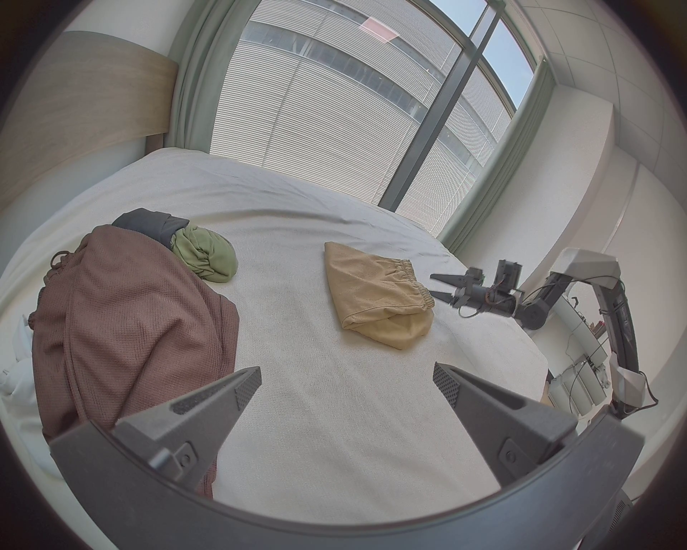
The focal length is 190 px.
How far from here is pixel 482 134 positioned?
1183 mm

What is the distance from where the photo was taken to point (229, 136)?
822mm

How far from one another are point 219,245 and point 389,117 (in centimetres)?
142.9

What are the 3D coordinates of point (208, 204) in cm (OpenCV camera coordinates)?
(-35.9, -18.9, 40.5)

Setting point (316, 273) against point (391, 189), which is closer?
point (316, 273)

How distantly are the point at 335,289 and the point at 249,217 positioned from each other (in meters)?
0.308

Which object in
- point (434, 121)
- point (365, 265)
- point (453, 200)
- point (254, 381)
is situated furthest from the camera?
point (453, 200)

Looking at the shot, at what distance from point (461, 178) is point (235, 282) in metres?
1.962

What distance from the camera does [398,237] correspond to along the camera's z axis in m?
0.887

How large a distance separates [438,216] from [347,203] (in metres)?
1.122

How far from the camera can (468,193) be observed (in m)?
1.499

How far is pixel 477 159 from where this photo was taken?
133.1 centimetres

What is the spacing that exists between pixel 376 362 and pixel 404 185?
1.414 meters

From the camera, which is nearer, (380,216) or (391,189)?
(380,216)

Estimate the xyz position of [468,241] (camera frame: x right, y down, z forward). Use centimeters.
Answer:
(140.7, -38.4, 182.1)

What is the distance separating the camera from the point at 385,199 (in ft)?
4.755

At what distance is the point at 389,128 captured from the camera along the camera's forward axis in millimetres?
1104

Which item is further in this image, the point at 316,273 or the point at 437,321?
the point at 437,321

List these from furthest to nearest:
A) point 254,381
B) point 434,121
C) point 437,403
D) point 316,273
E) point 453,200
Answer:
point 453,200 → point 434,121 → point 316,273 → point 437,403 → point 254,381

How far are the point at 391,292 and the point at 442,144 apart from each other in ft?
5.015

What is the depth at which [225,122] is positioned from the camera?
75.9 cm

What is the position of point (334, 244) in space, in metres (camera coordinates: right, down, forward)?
(-0.025, -0.082, 0.477)

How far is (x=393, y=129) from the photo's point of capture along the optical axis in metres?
1.117
